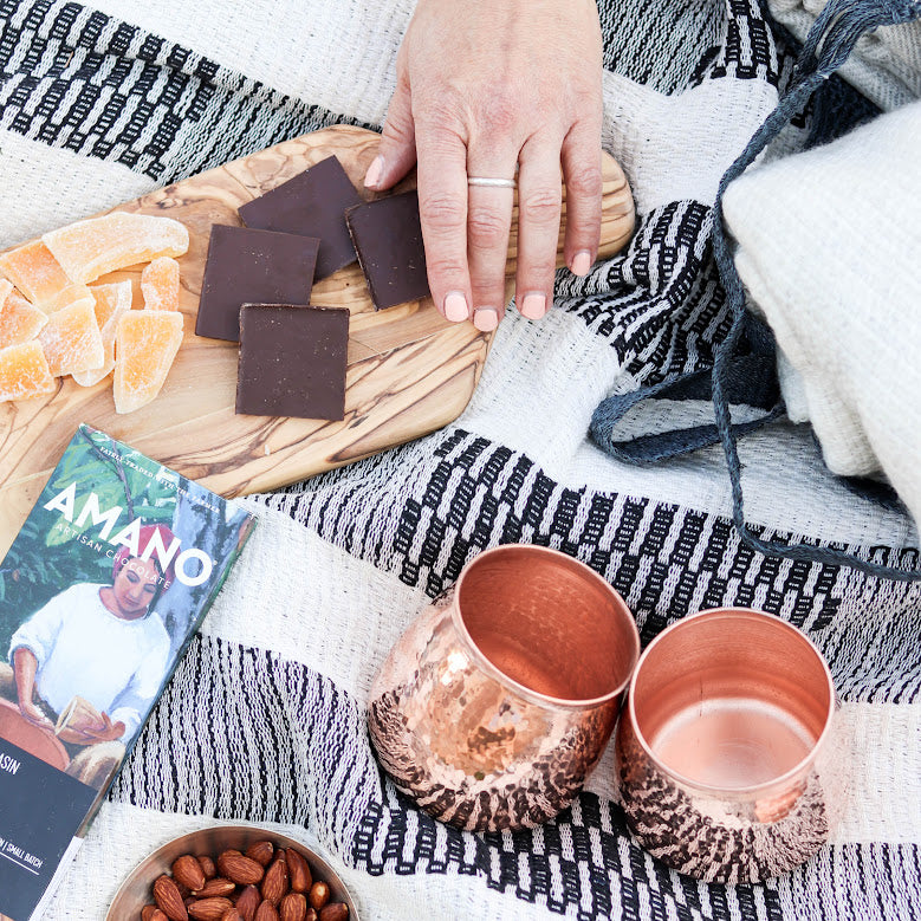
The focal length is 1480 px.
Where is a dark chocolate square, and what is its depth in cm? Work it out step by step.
Position in the image: (252, 276)
Edges: (195, 322), (311, 238)
Span in the image = √((311 − 195)² + (322 − 238)²) = 143 px
Real span ≈ 5.8 cm
Distance from the camera = focal length × real span / span in the image = 1480 × 5.8 / 143 = 60.0 cm
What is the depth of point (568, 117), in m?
0.589
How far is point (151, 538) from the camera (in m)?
0.585
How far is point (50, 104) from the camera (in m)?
0.641
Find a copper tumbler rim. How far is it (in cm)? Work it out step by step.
Position in the image: (771, 780)
Edges: (631, 676), (830, 728)
Span in the image = √((830 − 631)² + (728 − 676)²) = 206 px
Real span ≈ 6.8 cm
Distance from the camera = focal length × real span / span in the image = 1480 × 6.8 / 206 = 48.9 cm
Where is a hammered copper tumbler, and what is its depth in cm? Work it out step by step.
Position in the image: (505, 691)
Edges: (425, 809), (585, 568)
Span in the image = √((585 − 425)² + (809 − 568)²) = 289 px
Real span ≈ 10.4 cm
Distance from the camera = focal length × real span / span in the image = 1480 × 10.4 / 289 = 53.3 cm
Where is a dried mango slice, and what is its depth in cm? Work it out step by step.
Position in the image: (115, 244)
Edges: (51, 252), (188, 232)
Span in the image = √((188 − 51)² + (252 − 232)²) = 138 px
Real span ≈ 5.7 cm
Distance from the camera = focal length × real span / span in the image = 1480 × 5.7 / 138 = 61.1 cm
